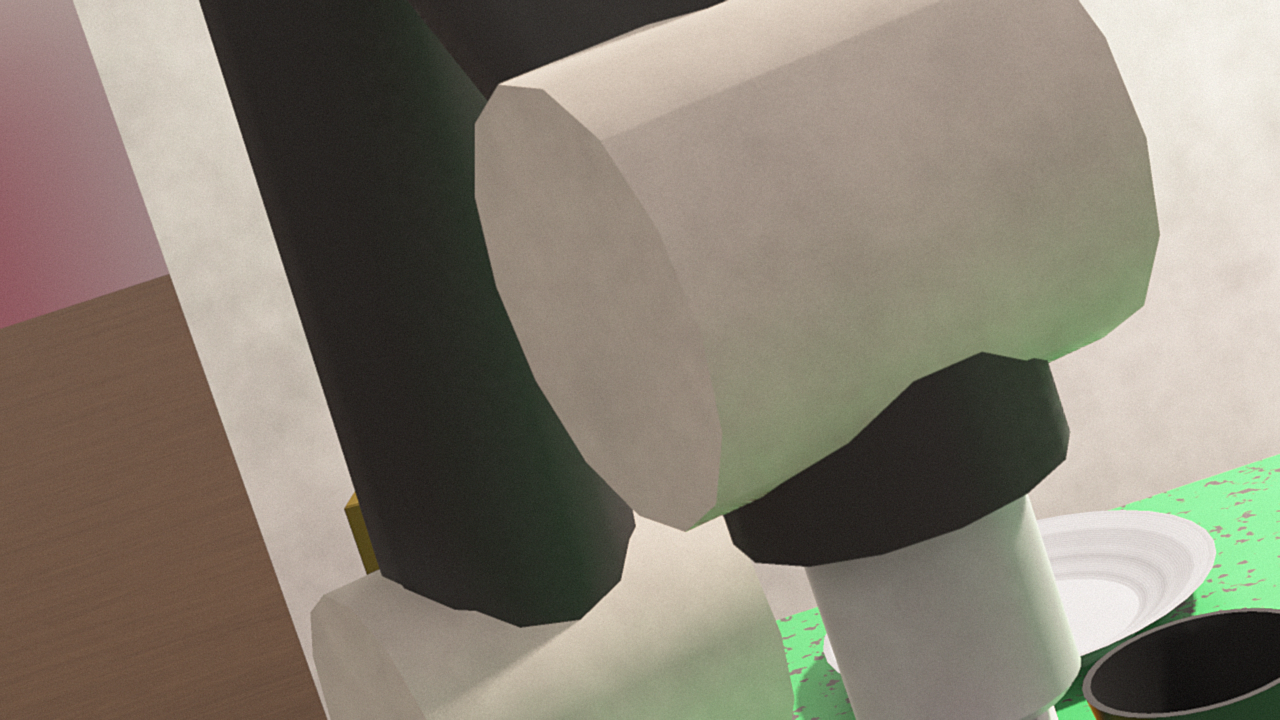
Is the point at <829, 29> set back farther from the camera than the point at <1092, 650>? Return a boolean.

False

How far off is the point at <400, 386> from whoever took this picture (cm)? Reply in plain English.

Along the camera's viewing axis, the point at <400, 386> is 104.0 centimetres out.

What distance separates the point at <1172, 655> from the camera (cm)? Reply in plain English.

The camera sees the point at <1172, 655> at a depth of 132.2 centimetres.

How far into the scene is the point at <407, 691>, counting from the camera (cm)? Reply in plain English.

The point at <407, 691> appears at a camera distance of 105.2 centimetres.

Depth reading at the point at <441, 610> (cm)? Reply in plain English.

The range from the camera to the point at <441, 610> is 106.7 centimetres.

